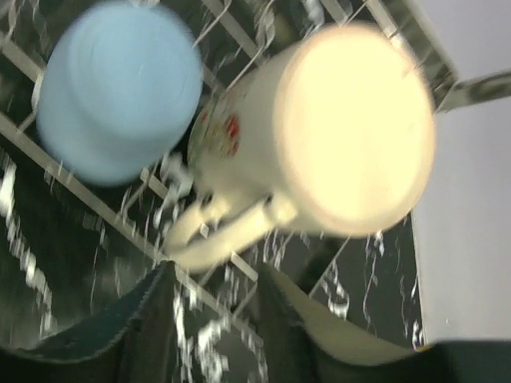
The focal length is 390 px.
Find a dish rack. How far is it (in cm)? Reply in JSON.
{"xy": [385, 3], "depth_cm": 32.9}
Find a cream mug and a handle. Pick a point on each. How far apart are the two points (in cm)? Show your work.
Cream mug: pixel (318, 143), depth: about 17.9 cm
Handle: pixel (272, 212), depth: about 19.2 cm
Gap in the image plane: about 3.7 cm
Depth gap = 19.2 - 17.9 = 1.3 cm
Straight-line distance = sqrt(gap in the image plane^2 + depth gap^2) = sqrt(3.7^2 + 1.3^2) = 3.9 cm
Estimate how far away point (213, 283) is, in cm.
33.9
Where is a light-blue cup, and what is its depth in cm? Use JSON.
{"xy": [122, 86], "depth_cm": 20.1}
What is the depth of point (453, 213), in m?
0.43
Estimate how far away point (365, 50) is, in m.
0.19
